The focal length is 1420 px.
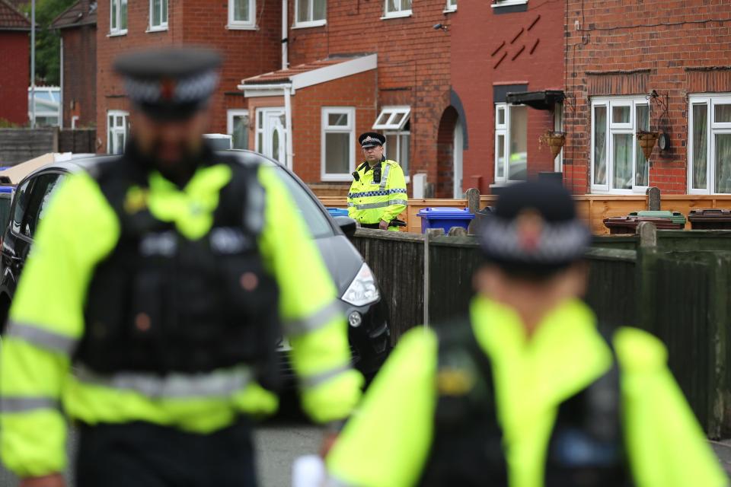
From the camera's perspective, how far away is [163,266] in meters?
3.66

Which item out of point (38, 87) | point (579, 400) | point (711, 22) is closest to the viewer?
point (579, 400)

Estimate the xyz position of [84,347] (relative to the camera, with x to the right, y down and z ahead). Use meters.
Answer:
(-0.74, 0.27, 3.72)

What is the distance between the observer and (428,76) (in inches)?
1048

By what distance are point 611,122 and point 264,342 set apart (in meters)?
18.2

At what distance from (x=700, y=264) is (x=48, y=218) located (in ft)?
17.1

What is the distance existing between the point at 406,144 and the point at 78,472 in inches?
968

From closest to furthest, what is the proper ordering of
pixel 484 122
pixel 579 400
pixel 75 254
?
1. pixel 579 400
2. pixel 75 254
3. pixel 484 122

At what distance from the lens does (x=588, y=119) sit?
71.3 ft

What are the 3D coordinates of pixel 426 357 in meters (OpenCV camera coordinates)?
(0.12, 0.22, 2.77)

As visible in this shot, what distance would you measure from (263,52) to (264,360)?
97.1 feet

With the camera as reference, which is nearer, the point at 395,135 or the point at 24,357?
the point at 24,357

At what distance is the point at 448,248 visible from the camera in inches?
421

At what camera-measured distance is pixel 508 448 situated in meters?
2.71

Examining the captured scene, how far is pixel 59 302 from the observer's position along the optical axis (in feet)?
11.9

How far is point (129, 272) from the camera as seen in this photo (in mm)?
3664

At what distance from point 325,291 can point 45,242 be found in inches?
30.9

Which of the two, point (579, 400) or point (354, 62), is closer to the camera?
point (579, 400)

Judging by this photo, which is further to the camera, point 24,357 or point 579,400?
point 24,357

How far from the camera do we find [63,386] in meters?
3.84

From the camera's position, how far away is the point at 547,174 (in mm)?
3363

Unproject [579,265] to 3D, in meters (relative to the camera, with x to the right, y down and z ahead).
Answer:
(0.43, 0.04, 2.81)

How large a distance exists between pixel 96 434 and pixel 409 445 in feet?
3.87
